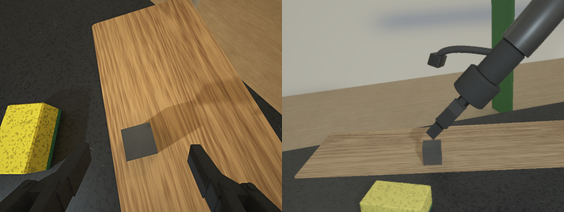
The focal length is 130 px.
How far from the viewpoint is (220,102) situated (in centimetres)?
19.6

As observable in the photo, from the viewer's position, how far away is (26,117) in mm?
186

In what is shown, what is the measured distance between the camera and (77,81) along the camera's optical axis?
0.245 m

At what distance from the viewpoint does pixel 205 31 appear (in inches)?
9.67

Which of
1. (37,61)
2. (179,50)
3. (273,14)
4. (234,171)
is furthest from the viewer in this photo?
(273,14)

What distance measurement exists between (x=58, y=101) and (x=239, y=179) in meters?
0.305

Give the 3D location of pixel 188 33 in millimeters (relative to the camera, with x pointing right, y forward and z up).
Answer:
(95, 249, 143)

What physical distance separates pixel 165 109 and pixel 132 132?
0.073 metres

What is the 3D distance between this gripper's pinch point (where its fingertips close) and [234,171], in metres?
0.138

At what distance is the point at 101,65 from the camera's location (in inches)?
9.84

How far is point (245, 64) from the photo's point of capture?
1198 millimetres

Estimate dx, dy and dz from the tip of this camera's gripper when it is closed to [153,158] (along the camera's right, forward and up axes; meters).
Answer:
(0.019, 0.063, -0.032)

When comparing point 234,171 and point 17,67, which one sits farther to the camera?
point 17,67

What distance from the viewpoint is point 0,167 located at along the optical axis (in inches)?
6.50

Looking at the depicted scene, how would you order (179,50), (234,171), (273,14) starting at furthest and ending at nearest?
(273,14) > (179,50) > (234,171)

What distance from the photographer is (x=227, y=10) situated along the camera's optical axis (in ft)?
4.772

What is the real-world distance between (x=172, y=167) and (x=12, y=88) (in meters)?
0.340

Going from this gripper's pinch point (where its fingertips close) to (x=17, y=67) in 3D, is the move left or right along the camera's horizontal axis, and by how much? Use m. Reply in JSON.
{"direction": "left", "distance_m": 0.273}

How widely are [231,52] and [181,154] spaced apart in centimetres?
150.0

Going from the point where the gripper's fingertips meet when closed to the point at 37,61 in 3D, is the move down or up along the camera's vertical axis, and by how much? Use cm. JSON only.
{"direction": "up", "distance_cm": 14.1}

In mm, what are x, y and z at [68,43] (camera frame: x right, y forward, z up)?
(-163, 283, 139)

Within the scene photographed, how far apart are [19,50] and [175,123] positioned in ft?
1.265

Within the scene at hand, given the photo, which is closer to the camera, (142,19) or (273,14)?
(142,19)

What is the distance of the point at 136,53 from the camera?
0.818 ft

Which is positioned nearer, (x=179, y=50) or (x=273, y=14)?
(x=179, y=50)

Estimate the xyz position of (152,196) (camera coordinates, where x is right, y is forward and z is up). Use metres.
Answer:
(0.015, 0.166, -0.119)

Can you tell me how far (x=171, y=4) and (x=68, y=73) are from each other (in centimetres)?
27.1
